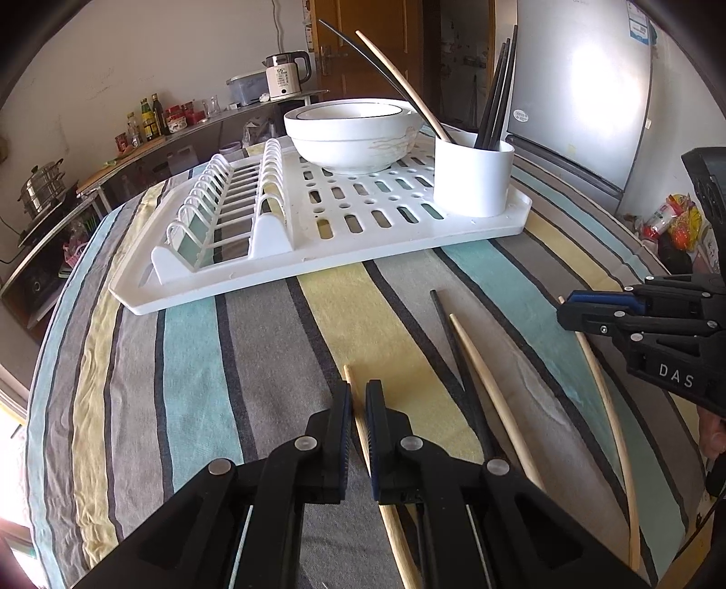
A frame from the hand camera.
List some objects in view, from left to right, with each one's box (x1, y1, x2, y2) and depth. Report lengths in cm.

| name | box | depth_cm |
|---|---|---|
| white dish rack | [109, 135, 531, 314] | 16.9 |
| plastic storage container | [167, 145, 199, 175] | 103.0 |
| white bowl | [284, 98, 423, 175] | 21.7 |
| black chopstick | [430, 290, 503, 461] | 10.9 |
| white cup | [434, 130, 514, 217] | 18.9 |
| black chopstick | [488, 24, 518, 150] | 18.8 |

